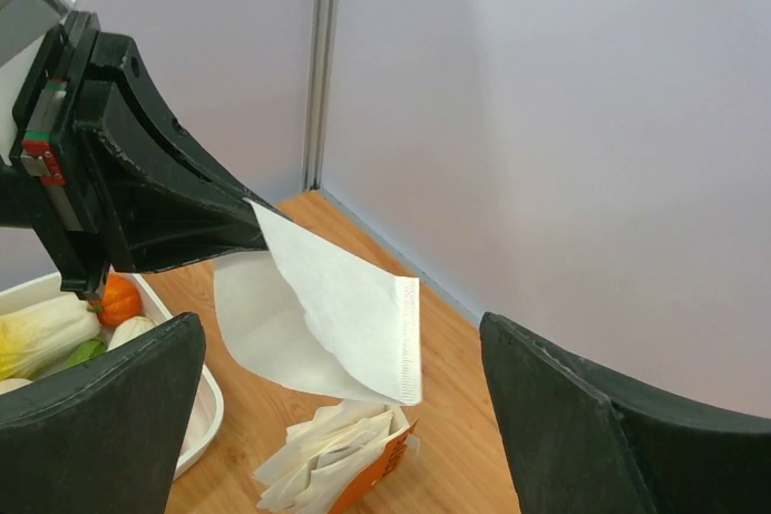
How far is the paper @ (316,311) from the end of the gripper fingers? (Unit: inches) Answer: Close to 2.0 inches.
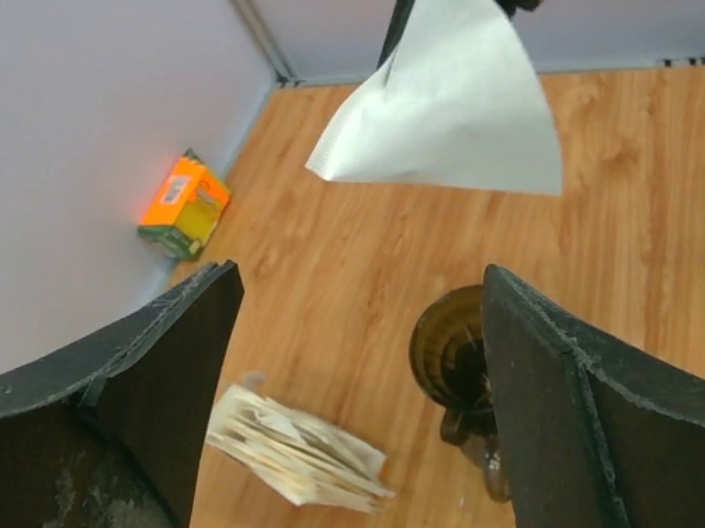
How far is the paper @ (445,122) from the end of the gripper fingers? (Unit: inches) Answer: Close to 4.7 inches.
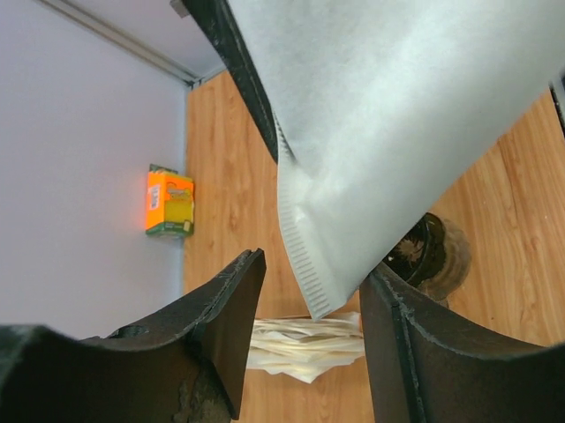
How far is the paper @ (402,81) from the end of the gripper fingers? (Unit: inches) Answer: Close to 3.0 inches.
